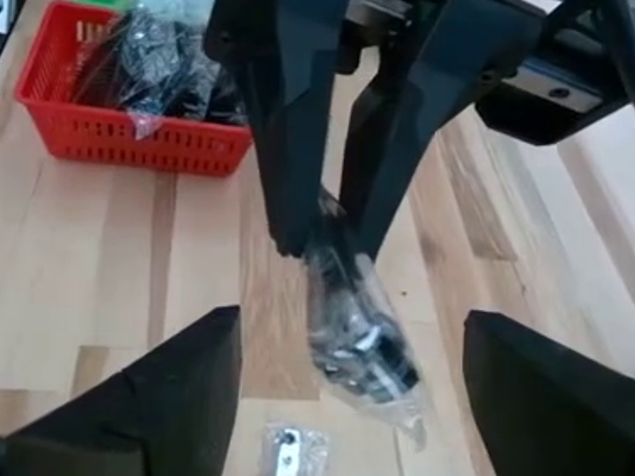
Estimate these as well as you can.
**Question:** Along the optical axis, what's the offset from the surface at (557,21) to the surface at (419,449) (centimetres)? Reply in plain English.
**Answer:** Measured from the camera, the surface at (419,449) sits behind the surface at (557,21) by 14.2 centimeters.

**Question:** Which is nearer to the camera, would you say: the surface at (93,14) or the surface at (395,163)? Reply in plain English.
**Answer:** Comparing the surface at (93,14) with the surface at (395,163), the nearer to the camera is the surface at (395,163).

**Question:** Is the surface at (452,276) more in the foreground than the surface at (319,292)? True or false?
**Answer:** False.

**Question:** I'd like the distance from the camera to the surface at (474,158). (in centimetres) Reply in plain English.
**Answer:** The camera depth at the surface at (474,158) is 49.5 centimeters.

